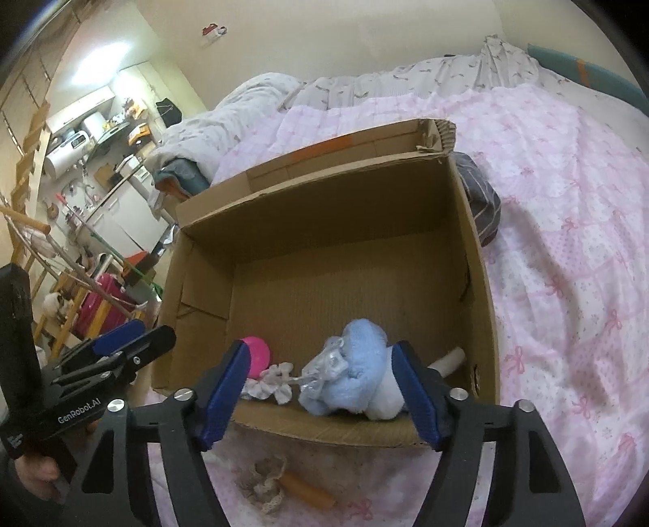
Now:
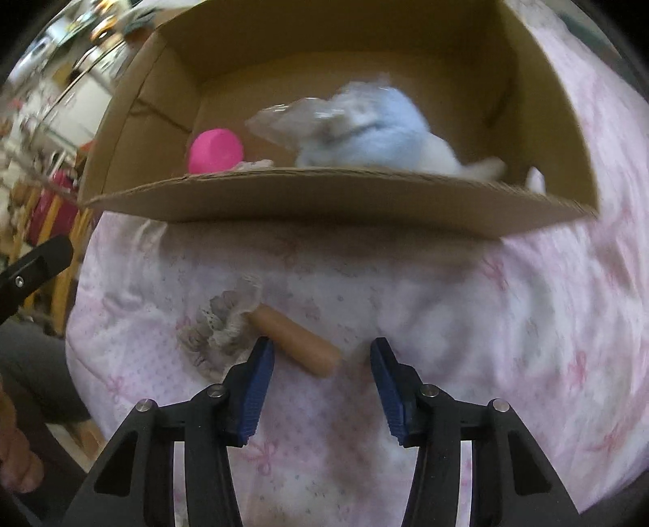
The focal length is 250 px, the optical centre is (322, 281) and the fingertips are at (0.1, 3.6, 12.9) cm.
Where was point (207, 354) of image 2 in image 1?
[253, 492]
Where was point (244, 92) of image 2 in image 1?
[265, 288]
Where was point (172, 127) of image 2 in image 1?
[212, 318]
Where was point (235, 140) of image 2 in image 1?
[263, 345]
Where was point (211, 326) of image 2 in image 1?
[256, 480]
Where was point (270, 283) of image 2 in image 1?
[291, 455]
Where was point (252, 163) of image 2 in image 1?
[277, 365]
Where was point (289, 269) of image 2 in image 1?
[303, 448]
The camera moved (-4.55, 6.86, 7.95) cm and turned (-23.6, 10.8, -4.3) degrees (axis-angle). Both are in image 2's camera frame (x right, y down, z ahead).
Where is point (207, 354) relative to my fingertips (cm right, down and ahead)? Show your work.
In image 1: (253, 492)
Lens distortion: too large to triangulate
Depth by eye ≈ 13.8 cm
Right of the camera ≈ -7.1 cm
Down from the camera ≈ 4.5 cm
Offset = (right, down, depth) - fingertips = (-7.1, 4.5, 13.8) - (0.1, 3.6, 12.9) = (-7.2, 0.9, 0.9) cm
If I closed now, would that point be between the fingertips? no
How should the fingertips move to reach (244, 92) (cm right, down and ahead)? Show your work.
In image 1: (265, 288)
Lens distortion: too large to triangulate
Depth by eye ≈ 18.8 cm
Right of the camera ≈ -7.8 cm
Down from the camera ≈ -18.9 cm
Offset = (right, down, depth) - fingertips = (-7.8, -18.9, 18.8) - (0.1, 3.6, 12.9) = (-7.9, -22.5, 5.9) cm
If I closed now, would that point be between the fingertips? no
